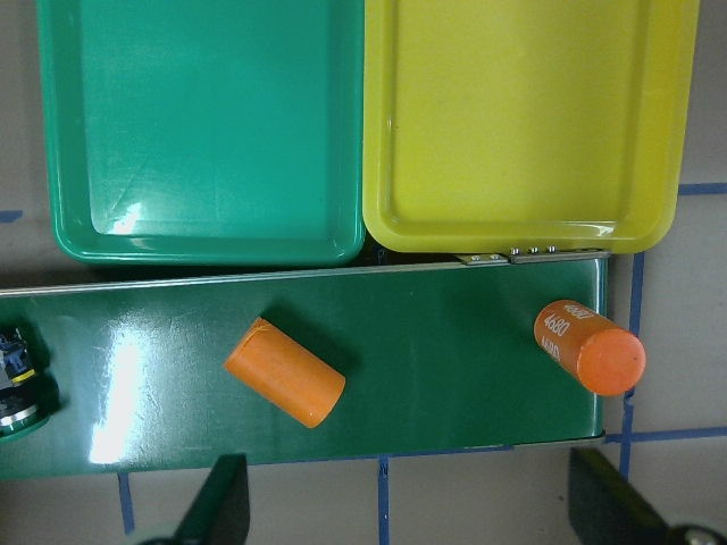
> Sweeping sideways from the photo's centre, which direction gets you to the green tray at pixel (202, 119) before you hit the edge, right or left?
left
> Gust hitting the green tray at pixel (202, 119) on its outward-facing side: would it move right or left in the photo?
right
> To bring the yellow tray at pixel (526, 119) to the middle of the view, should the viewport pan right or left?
right
